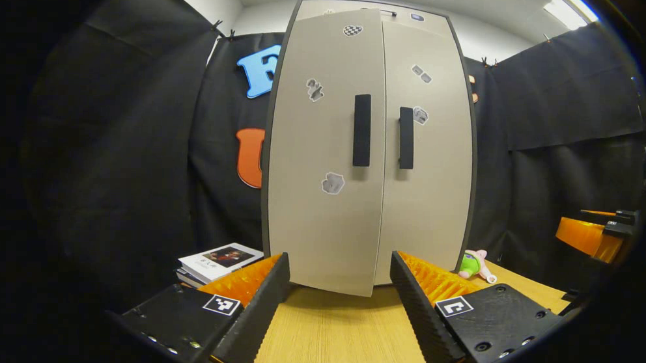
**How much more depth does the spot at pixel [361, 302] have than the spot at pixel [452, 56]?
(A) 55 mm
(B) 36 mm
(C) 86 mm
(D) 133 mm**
D

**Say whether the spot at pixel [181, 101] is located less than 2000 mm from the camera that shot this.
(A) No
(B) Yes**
B

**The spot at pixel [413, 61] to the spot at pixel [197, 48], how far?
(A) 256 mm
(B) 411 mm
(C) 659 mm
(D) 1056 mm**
D

